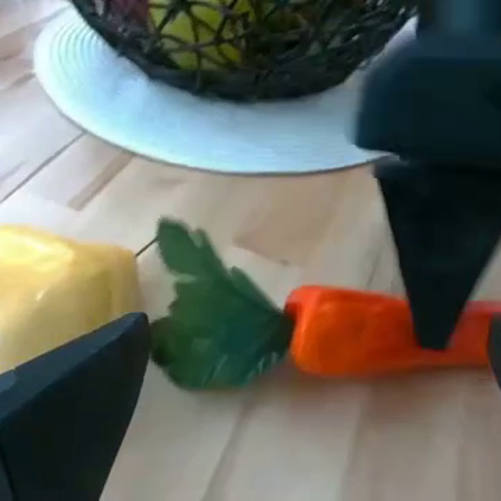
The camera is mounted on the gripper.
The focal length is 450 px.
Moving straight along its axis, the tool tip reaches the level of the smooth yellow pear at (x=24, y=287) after 0.04 m.
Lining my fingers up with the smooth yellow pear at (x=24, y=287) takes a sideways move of 0.10 m left.
